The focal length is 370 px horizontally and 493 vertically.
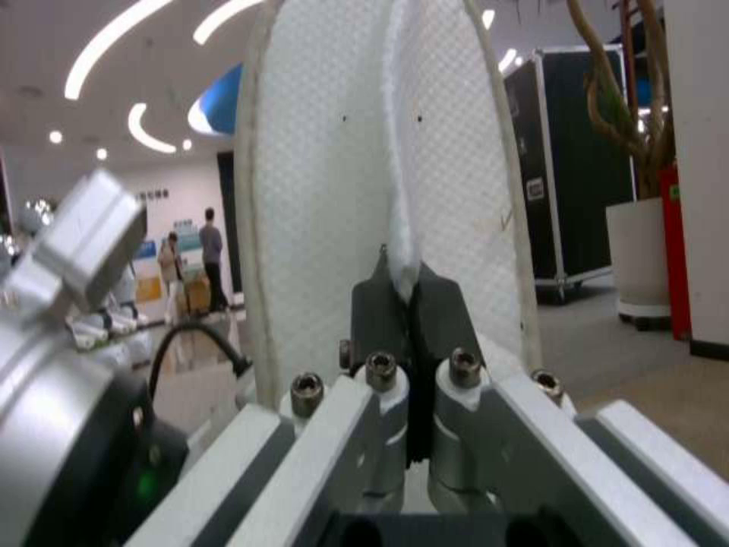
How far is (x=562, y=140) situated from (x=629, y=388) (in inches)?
64.43

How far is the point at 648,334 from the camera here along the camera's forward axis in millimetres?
1606

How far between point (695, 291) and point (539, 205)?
4.038ft

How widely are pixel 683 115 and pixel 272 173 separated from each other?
1.72m

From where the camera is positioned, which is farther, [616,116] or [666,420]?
[616,116]

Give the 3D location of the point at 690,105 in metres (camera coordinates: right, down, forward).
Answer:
(1.177, -0.455, 1.301)

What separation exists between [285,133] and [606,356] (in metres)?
1.71

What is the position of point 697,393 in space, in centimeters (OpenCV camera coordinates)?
(99.7, 26.9, 108.0)

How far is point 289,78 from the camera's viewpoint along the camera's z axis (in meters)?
0.19

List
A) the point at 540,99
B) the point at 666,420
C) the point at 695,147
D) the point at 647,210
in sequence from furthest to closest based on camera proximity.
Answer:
the point at 540,99
the point at 647,210
the point at 695,147
the point at 666,420

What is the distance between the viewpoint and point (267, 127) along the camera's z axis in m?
0.18

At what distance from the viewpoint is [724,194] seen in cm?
124.4

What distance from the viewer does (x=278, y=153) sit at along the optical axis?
18.0 cm

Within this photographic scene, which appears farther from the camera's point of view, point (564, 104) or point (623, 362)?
point (564, 104)

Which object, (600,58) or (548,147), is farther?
(548,147)

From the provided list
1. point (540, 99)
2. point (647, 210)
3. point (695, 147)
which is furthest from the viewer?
point (540, 99)

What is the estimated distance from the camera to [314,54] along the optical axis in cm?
19.2

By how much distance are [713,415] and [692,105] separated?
0.85 m

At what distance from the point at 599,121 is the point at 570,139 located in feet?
2.14

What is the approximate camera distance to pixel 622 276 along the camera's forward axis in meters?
1.86

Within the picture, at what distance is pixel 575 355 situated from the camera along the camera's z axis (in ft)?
5.23

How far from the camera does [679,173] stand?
1365 millimetres

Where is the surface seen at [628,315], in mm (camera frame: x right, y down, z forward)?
(1352, 162, 1850)
